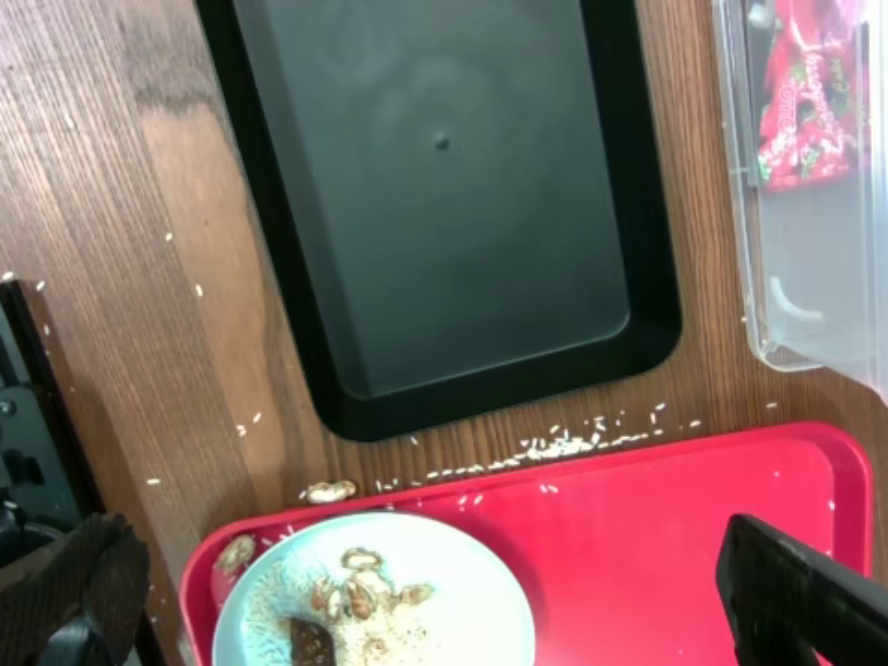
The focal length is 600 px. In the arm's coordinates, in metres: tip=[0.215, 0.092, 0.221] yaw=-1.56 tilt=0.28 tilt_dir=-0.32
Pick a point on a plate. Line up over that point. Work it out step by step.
Plate: at (478, 618)
Where the gripper would land: (392, 313)
Error right in the picture ≈ 0.050 m
Error up in the picture ≈ -0.185 m
Picture right, in the arm's axes = (cos(yaw), sin(yaw)) = (cos(-1.56), sin(-1.56)) = (0.011, -1.000)
Picture up, in the arm's axes = (-sin(yaw), cos(yaw)) = (1.000, 0.011)
Move = error right · picture right + error up · picture up = 0.050 · (0.011, -1.000) + (-0.185) · (1.000, 0.011) = (-0.184, -0.052) m
Goal = tip + move = (0.215, 0.092) + (-0.184, -0.052) = (0.031, 0.040) m
Distance to move = √((-0.184)² + (-0.052)²) = 0.191 m
Lined up to begin with (within 0.02 m)? 0.191 ≥ 0.02, so no
